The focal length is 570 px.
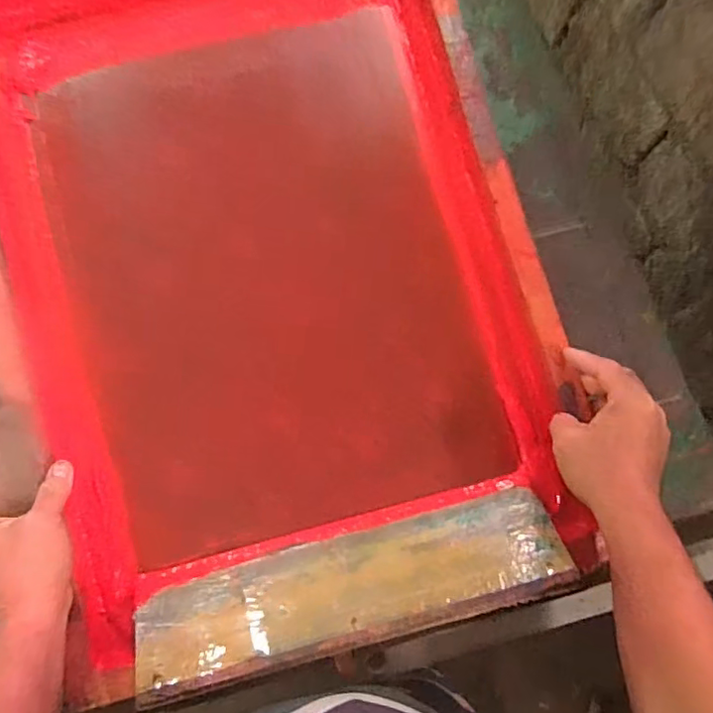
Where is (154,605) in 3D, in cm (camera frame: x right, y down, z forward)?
(-18.7, 23.0, 49.7)

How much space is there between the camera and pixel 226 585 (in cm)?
50.3

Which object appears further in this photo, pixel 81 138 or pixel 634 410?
pixel 81 138

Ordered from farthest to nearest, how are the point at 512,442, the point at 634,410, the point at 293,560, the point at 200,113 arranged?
the point at 200,113
the point at 512,442
the point at 293,560
the point at 634,410

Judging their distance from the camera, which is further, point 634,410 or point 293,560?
point 293,560

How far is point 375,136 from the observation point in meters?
0.631

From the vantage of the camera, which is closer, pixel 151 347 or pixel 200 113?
pixel 151 347

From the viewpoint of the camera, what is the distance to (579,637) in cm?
61.8

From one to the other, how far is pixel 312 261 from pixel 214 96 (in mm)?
216

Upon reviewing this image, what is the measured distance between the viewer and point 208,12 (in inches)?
25.43

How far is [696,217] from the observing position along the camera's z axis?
143.9cm

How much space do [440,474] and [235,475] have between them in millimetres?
205

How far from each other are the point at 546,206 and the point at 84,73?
1.726 ft

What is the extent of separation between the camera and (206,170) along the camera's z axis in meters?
0.618

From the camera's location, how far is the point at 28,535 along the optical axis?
444mm

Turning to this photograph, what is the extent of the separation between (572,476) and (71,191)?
559 millimetres

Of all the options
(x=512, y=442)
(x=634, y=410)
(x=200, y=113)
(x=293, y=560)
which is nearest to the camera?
(x=634, y=410)

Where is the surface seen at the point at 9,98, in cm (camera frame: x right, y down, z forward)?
(-36.2, -26.4, 60.3)

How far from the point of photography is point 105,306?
22.27 inches

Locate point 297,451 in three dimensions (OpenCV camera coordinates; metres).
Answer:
(-0.060, 0.098, 0.564)

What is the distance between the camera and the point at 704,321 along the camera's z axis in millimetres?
1514

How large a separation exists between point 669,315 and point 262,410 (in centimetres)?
140.6

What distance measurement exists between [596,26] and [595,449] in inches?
57.92
